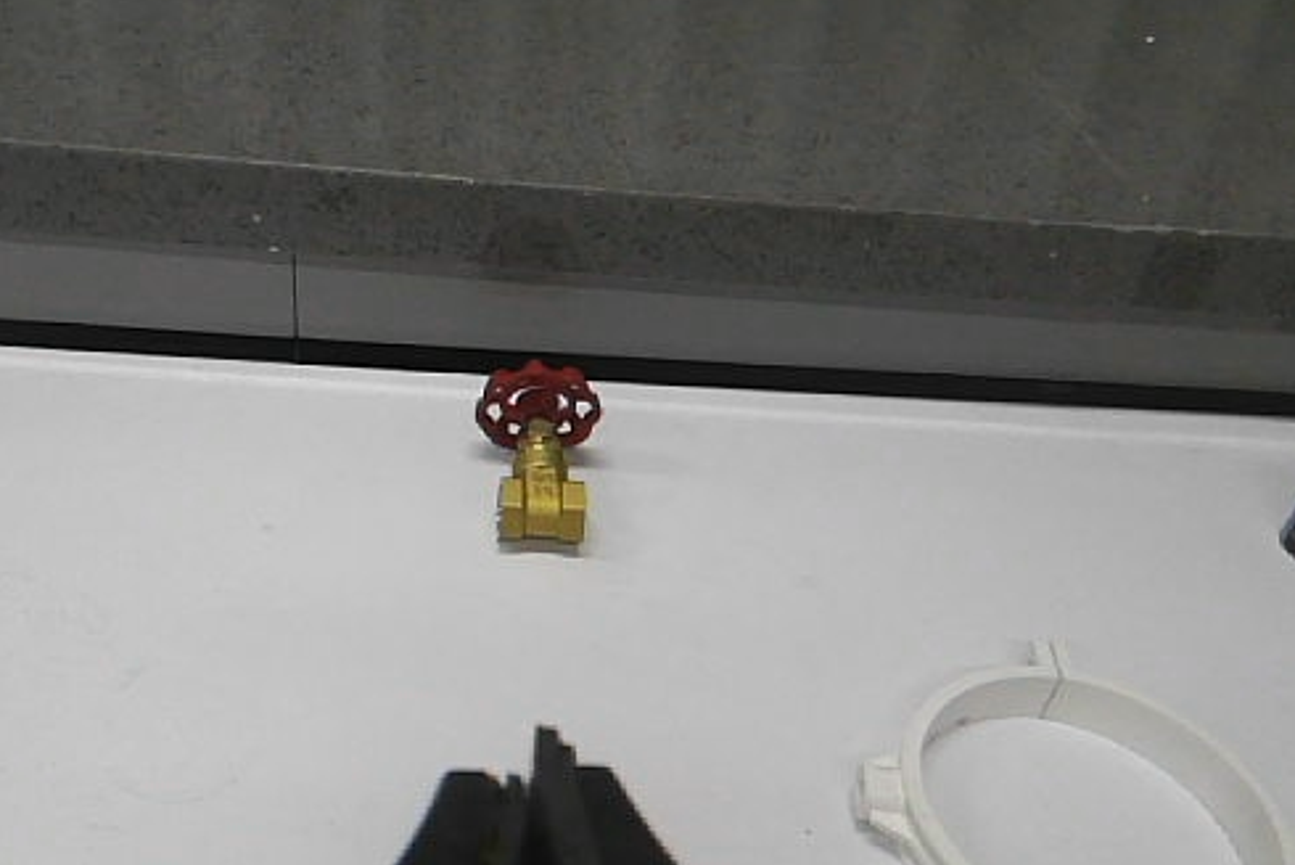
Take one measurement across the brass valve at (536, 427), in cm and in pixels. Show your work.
True span ≈ 7.4 cm
Opposite edges: (532, 539), (539, 364)
Span in the image = √((539 - 532)² + (539 - 364)²) = 175 px
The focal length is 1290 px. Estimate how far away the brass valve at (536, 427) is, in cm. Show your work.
Depth = focal length · true span / span in the image = 1290 · 7.4 / 175 = 54.5 cm
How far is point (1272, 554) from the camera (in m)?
0.547
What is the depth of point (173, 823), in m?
0.397
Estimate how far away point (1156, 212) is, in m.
0.564
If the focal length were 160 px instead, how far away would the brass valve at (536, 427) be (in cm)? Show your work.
Depth = focal length · true span / span in the image = 160 · 7.4 / 175 = 6.8 cm
